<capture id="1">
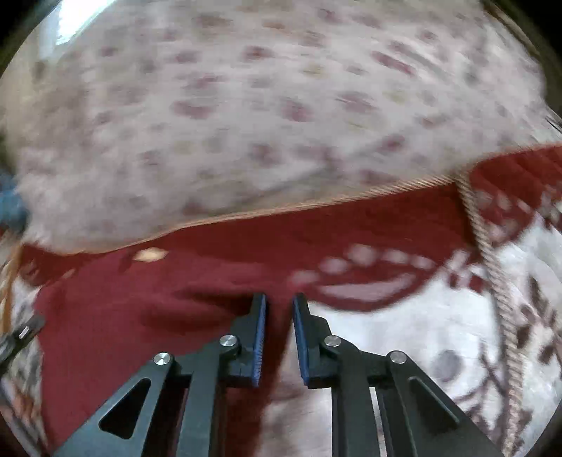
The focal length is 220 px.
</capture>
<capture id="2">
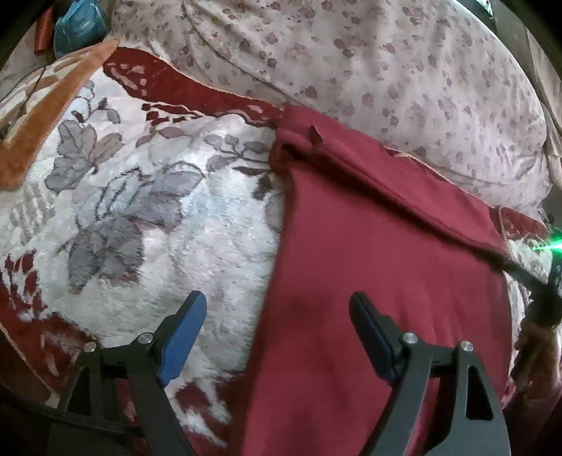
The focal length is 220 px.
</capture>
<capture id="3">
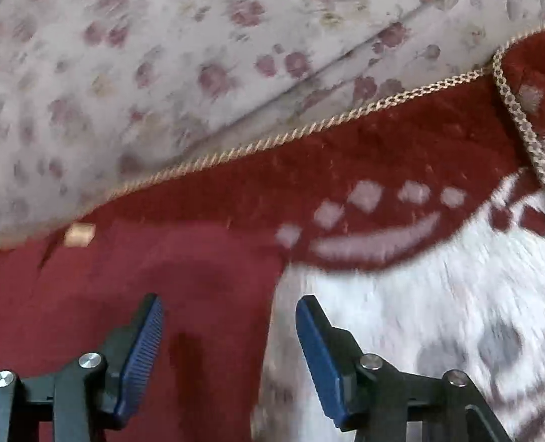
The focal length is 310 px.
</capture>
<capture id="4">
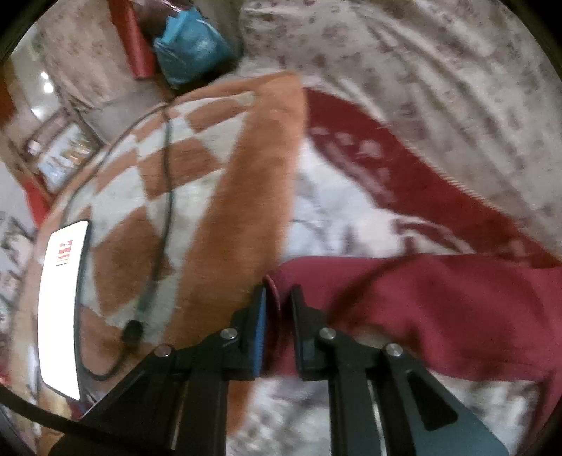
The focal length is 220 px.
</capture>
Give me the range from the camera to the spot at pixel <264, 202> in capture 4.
Around 15.4 centimeters.
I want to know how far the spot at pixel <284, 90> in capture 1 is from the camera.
Around 19.5 centimeters.
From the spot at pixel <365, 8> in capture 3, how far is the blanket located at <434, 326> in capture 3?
Around 21.8 centimeters.
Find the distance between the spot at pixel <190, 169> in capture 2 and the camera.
Around 17.5 centimeters.
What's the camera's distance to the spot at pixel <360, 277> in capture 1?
Around 16.8 centimeters.
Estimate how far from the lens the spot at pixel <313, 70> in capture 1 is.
Around 18.5 centimeters.
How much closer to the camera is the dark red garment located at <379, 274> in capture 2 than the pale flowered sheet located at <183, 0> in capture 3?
4.5 centimeters.
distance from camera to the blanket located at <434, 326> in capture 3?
Around 12.9 centimeters.
